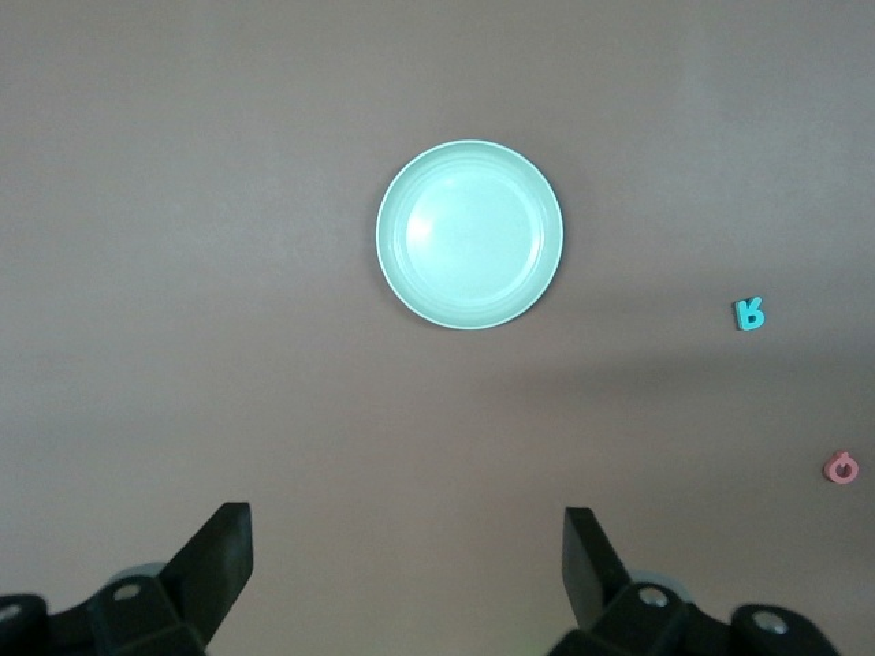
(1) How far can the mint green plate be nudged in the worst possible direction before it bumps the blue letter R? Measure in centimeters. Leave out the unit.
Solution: 21.0
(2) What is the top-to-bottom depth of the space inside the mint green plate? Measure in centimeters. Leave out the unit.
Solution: 2.0
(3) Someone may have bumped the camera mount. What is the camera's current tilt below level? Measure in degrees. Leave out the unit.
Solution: 82
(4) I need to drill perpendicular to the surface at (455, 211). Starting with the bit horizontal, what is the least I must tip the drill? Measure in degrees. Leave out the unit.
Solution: 90
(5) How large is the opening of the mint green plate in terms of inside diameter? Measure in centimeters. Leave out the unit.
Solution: 18.8
